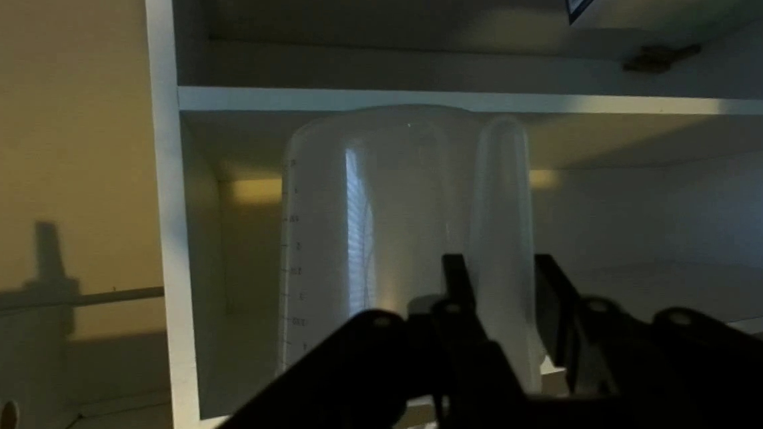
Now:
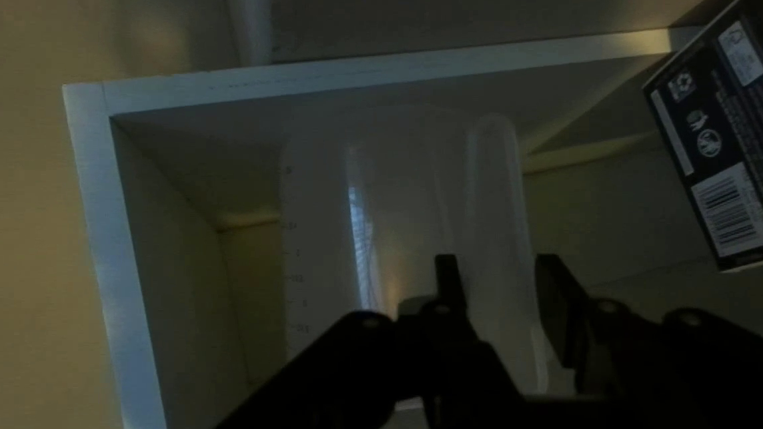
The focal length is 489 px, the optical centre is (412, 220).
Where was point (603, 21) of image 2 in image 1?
out of view
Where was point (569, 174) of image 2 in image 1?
[521, 61]
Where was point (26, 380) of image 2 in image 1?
[31, 129]
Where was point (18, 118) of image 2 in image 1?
out of view
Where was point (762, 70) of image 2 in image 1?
out of view
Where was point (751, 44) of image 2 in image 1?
out of view
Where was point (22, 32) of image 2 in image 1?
out of view
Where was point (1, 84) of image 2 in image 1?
out of view
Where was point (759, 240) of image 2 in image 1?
out of view
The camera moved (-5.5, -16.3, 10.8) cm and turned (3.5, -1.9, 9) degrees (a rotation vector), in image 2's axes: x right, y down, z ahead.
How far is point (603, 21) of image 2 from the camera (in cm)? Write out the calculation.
Same point in image 1: out of view, so can't triangulate
Depth by eye ≈ 22.3 cm
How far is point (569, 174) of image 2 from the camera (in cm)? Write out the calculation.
Same point in image 1: (521, 61)
Lens distortion: small
Without the rotation = (521, 61) rotated by (-3.5, 1.9, -9) degrees = (512, 76)
Parallax in y = 76 - 174 = -98 px
Pixels from centre = 76 - 220 = -144 px
Depth = (focal length × move down - pixels from centre × move ahead) / parallax = (489 × (-16.3) - (-144) × 10.8) / (-98) = (-7970.7 - (-1555.2)) / (-98) = -6415.5 / (-98) = 65.5 cm
